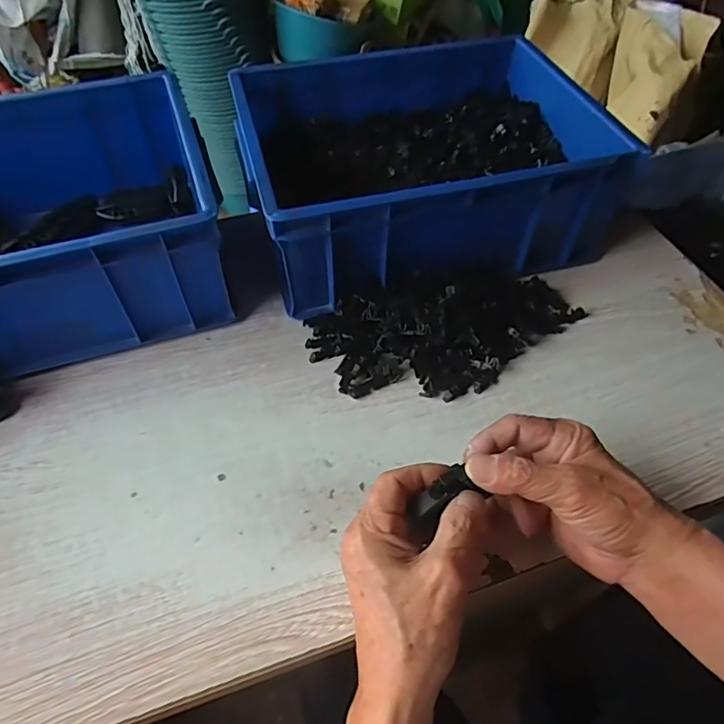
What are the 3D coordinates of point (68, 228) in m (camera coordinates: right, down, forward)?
(-0.308, -0.141, 0.557)

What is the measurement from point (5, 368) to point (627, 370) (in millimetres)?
530

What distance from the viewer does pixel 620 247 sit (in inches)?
22.30

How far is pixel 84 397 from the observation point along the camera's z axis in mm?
457

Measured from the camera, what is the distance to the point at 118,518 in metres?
0.392

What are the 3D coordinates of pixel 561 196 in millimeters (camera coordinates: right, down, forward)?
(177, -147, 471)

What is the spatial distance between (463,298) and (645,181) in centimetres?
46.7

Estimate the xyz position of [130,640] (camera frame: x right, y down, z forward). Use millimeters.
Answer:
(-148, 179, 341)

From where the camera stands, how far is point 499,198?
1.473ft

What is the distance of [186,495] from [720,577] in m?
0.348

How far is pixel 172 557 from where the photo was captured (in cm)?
37.4

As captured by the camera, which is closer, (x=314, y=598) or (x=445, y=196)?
(x=314, y=598)

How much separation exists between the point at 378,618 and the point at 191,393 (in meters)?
0.260

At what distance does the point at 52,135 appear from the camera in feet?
1.818

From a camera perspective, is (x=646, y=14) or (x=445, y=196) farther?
(x=646, y=14)

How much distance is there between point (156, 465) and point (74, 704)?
0.160m

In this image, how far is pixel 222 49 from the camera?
1333 millimetres

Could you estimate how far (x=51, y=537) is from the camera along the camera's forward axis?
1.255 ft

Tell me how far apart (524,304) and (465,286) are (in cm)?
6.2

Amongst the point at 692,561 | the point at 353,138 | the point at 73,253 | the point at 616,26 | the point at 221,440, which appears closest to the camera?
the point at 692,561

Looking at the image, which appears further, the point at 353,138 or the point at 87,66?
the point at 87,66

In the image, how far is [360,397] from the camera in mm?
457

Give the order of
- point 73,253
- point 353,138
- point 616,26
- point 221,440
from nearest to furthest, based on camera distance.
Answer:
point 73,253
point 221,440
point 353,138
point 616,26
